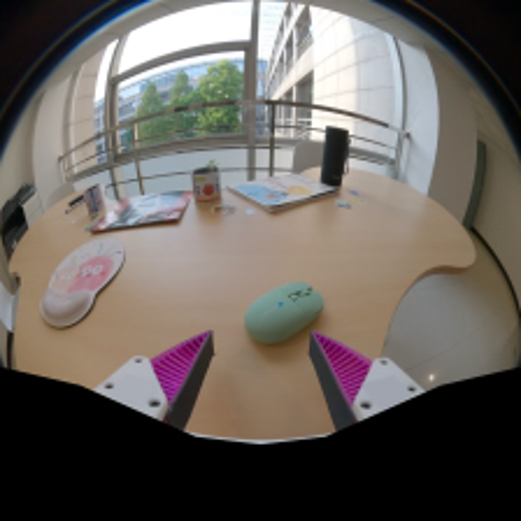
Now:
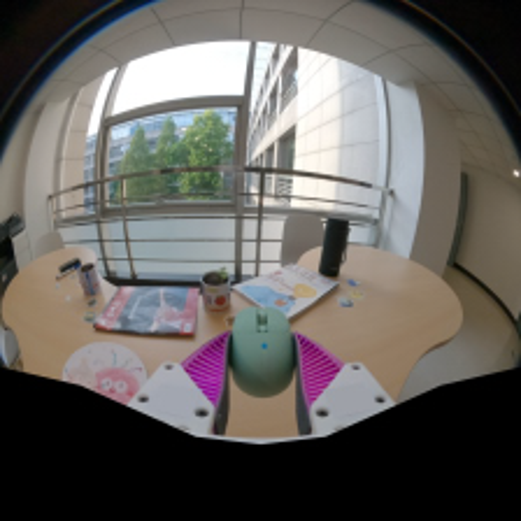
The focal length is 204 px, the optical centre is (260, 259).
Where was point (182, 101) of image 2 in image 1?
[189, 50]
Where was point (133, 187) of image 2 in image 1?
[145, 130]
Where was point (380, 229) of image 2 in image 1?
[396, 169]
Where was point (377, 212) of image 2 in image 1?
[394, 153]
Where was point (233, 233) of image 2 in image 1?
[246, 162]
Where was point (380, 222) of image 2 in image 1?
[396, 162]
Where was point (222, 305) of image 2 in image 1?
[210, 195]
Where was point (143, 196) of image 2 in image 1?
[154, 136]
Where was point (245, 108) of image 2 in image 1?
[252, 51]
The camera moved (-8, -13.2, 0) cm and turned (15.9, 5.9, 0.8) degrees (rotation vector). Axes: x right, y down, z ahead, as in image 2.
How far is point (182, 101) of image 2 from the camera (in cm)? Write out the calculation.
In image 1: (189, 50)
Lens distortion: too large to triangulate
Estimated depth ≈ 132.8 cm
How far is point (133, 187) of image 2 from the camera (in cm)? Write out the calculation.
In image 1: (145, 130)
Lens distortion: too large to triangulate
Estimated depth ≈ 156.0 cm
